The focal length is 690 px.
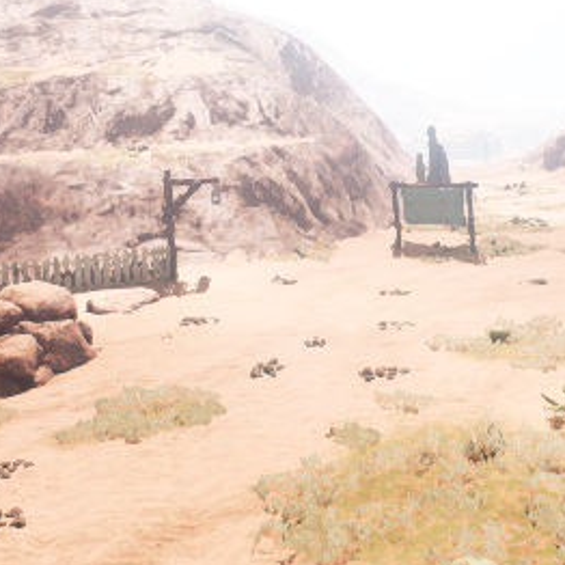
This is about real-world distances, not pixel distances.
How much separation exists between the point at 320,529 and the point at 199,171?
57.0ft

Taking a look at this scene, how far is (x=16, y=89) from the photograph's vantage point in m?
27.6

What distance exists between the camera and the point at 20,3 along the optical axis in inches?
1594

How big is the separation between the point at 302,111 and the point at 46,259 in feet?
45.5

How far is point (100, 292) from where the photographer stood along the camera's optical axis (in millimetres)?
18769

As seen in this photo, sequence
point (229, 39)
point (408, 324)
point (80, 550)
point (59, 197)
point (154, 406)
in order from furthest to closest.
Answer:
point (229, 39) > point (59, 197) > point (408, 324) > point (154, 406) > point (80, 550)

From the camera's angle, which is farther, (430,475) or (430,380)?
(430,380)

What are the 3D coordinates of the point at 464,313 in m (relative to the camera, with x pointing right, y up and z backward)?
(3.77, -0.53, -14.40)

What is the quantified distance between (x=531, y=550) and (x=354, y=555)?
1.58 metres

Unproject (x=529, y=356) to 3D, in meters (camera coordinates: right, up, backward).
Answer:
(4.05, -1.12, -11.52)

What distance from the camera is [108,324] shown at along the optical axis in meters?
16.0

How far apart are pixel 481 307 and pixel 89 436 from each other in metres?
8.50

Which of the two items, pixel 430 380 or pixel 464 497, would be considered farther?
pixel 430 380

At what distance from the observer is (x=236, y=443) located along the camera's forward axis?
940 centimetres

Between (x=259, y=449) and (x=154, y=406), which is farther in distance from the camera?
(x=154, y=406)

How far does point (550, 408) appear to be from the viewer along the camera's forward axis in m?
8.94

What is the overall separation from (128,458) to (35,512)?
130cm

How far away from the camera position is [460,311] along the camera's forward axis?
14603 mm

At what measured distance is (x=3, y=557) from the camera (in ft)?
24.1

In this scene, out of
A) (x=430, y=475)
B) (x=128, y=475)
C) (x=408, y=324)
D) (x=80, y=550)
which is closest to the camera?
(x=80, y=550)

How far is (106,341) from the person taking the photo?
14571 mm

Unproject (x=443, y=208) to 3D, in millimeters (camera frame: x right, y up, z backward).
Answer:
(5065, 2421, -21331)

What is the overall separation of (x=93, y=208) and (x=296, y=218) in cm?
661
